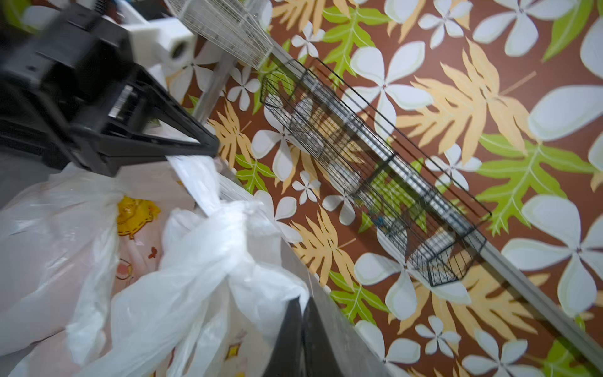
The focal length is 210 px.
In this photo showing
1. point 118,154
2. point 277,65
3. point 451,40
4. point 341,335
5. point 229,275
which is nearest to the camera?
point 229,275

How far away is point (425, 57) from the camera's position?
0.49 m

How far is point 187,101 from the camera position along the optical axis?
29.62 inches

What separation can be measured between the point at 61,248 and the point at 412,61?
0.68 metres

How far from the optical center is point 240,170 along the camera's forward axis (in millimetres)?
778

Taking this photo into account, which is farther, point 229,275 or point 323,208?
point 323,208

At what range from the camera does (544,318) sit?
44.8 centimetres

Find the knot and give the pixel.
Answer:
(228, 215)

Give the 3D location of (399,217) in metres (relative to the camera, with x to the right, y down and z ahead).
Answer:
(0.260, 0.071, 0.555)

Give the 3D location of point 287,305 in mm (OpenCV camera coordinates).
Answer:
(-6, 48, 92)

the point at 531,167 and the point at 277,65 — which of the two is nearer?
the point at 531,167

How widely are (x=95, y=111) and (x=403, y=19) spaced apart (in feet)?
2.05

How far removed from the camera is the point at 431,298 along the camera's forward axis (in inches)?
21.29

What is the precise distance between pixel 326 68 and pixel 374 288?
60.0 cm

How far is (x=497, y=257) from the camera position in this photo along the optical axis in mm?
448

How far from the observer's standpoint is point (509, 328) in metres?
0.48

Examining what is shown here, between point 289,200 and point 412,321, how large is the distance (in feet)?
1.53

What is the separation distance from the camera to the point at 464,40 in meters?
0.46
